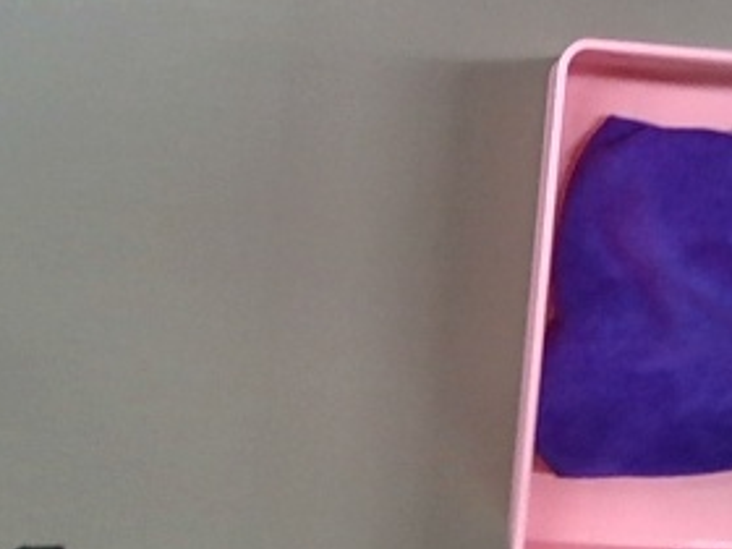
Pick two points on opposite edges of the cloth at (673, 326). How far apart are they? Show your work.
True size ≈ 20.9 cm
Edges: (659, 473), (693, 130)
Size in the image = √((693 - 659)² + (473 - 130)²) = 345 px
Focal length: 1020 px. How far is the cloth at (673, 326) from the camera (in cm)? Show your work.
Depth = focal length × true size / size in the image = 1020 × 20.9 / 345 = 61.8 cm
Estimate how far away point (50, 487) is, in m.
0.62
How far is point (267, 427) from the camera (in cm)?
61.9
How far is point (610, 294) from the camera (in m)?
0.59
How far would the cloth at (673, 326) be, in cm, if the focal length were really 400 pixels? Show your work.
Depth = focal length × true size / size in the image = 400 × 20.9 / 345 = 24.2 cm
